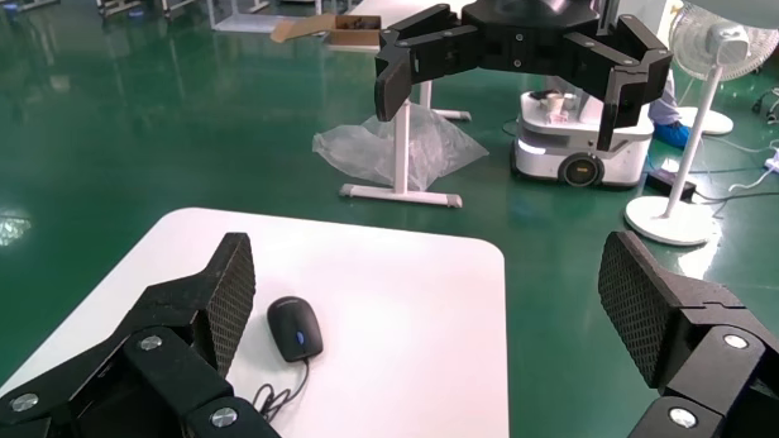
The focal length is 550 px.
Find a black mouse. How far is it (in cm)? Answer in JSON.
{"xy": [292, 318], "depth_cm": 65.9}
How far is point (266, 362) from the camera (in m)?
0.66
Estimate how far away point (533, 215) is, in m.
1.95
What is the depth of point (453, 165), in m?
2.21
